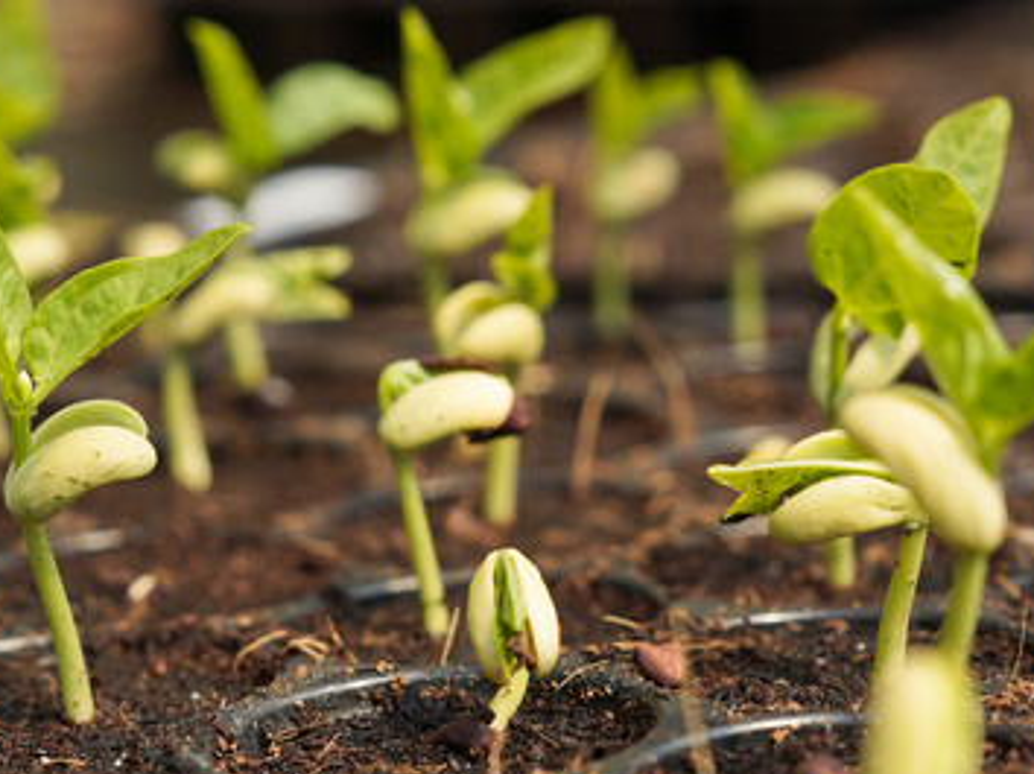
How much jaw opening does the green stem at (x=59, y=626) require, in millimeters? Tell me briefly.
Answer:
The green stem at (x=59, y=626): about 3 mm.
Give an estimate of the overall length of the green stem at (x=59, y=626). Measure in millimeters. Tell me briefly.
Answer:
Around 25 mm long.
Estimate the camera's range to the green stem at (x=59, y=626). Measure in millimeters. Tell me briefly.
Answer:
It's roughly 285 mm from the lens.
